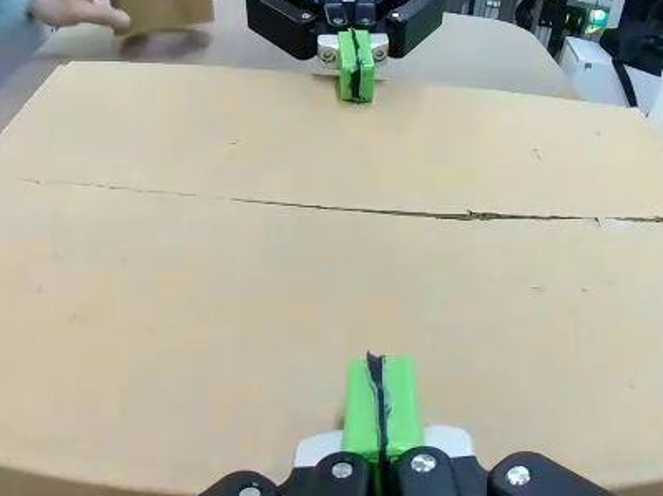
Query: Given the spot at <599, 50> and the spot at <584, 377>, return the one closer to the camera.
Result: spot at <584, 377>
Query: Given the spot at <191, 387> and the spot at <392, 19>, return the one closer to the camera.
Result: spot at <191, 387>
Query: Given the spot at <171, 345> and the spot at <436, 135>, return the one closer to the camera.
Result: spot at <171, 345>
Query: Would you say the spot at <632, 130> sits under 0.1 meters away from the camera?
Result: Nope.
